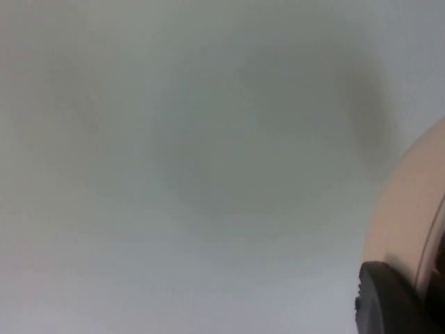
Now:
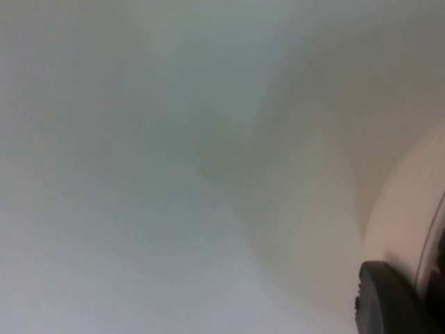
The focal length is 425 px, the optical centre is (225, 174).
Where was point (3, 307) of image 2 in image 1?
[49, 265]
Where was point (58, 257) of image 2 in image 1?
[84, 233]
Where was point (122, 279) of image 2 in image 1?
[124, 247]
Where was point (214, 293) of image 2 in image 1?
[182, 256]
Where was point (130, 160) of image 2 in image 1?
[128, 171]
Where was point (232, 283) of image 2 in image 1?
[194, 250]
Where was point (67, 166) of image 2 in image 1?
[90, 176]
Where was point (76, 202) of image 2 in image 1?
[95, 198]
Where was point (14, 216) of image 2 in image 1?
[58, 207]
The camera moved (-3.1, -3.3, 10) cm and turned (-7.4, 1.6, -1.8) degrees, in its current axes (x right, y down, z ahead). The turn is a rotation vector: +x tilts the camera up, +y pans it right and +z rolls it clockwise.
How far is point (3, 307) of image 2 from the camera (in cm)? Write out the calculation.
Match in image 1: (49, 265)
Lens distortion: small
With the camera's turn undone = (49, 265) rotated by (7.4, -1.6, 1.8) degrees = (36, 204)
Shift in y = 204 − 307 = -103 px
Pixels from centre = 204 − 174 = 30 px
Depth = (focal length × move down − pixels from centre × move ahead) ÷ shift = (425 × (-3.3) − 30 × 10) ÷ (-103) = (-1402.5 − 300) ÷ (-103) = -1702.5 ÷ (-103) = 16.5 cm
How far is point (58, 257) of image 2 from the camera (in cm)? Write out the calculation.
Match in image 1: (84, 233)
Lens distortion: small
With the camera's turn undone = (84, 233) rotated by (7.4, -1.6, 1.8) degrees = (71, 173)
Shift in y = 173 − 257 = -84 px
Pixels from centre = 173 − 174 = -1 px
Depth = (focal length × move down − pixels from centre × move ahead) ÷ shift = (425 × (-3.3) − (-1) × 10) ÷ (-84) = (-1402.5 − (-10)) ÷ (-84) = -1392.5 ÷ (-84) = 16.6 cm
